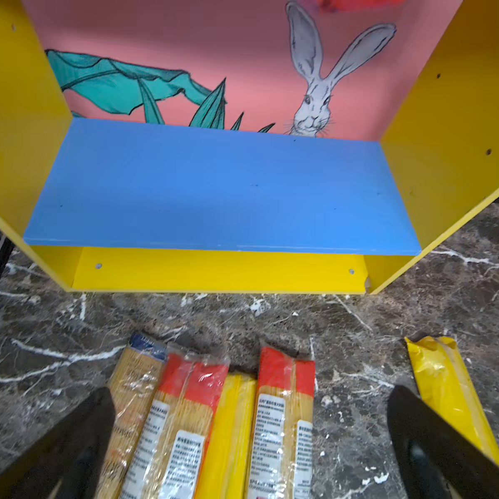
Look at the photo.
**Say how far the tool tip is from the yellow packet at (221, 479). Use mm.**
298

